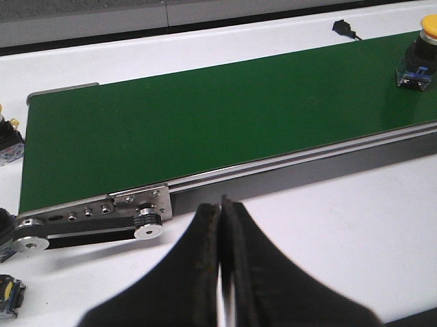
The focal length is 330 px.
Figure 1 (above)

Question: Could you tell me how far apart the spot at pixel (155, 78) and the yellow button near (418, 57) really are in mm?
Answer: 289

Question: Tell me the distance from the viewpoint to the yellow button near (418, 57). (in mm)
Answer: 358

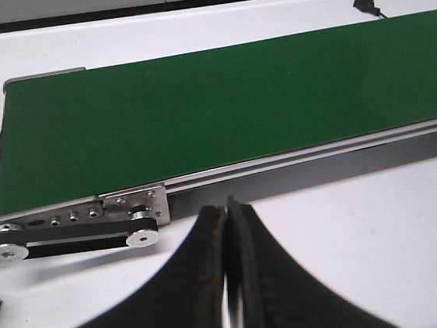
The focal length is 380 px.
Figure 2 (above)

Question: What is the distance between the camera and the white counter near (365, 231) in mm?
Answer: 360

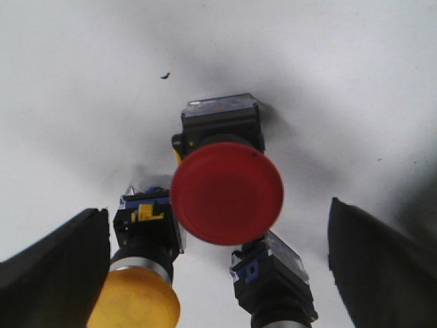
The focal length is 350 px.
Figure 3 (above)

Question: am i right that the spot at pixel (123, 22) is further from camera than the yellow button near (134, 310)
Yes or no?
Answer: yes

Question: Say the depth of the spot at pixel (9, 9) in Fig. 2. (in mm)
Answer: 519

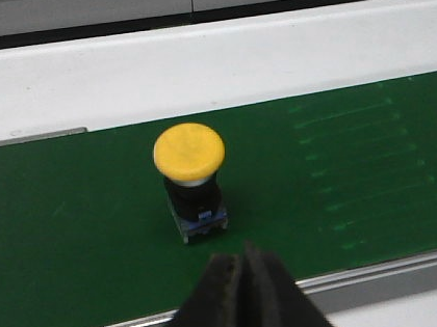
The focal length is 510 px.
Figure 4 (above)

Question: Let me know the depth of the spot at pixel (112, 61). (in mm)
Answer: 520

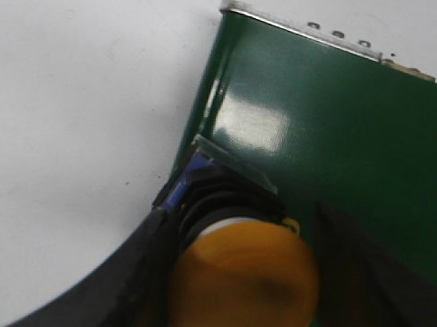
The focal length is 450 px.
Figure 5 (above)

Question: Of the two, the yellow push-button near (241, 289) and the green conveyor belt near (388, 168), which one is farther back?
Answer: green conveyor belt

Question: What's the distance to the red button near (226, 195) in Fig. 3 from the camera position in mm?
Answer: 119

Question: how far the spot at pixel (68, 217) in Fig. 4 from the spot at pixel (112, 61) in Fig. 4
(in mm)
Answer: 230

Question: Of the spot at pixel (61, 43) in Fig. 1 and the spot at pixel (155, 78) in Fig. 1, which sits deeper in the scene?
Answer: spot at pixel (61, 43) in Fig. 1

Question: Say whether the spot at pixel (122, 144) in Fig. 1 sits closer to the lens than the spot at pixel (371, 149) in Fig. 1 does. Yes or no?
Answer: yes

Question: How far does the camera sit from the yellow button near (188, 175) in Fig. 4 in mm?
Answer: 264

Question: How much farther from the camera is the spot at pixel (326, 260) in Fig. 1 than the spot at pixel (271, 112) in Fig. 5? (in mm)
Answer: 122

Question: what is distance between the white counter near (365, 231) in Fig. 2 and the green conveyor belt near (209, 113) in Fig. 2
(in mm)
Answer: 181

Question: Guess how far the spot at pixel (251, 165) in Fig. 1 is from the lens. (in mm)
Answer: 326

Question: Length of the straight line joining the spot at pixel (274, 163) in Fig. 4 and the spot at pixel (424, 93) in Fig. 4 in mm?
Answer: 136

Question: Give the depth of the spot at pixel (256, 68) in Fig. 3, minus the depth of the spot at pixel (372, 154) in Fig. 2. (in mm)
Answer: -233

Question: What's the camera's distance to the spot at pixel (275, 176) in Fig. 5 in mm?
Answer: 218

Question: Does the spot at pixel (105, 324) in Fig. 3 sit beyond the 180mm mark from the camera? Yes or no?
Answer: no

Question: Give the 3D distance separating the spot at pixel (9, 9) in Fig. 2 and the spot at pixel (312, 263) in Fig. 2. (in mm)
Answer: 503

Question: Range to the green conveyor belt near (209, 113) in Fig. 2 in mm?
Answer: 353

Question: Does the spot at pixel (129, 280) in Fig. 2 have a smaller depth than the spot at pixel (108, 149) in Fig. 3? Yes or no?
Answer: no

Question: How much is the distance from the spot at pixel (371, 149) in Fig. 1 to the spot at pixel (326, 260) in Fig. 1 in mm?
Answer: 161

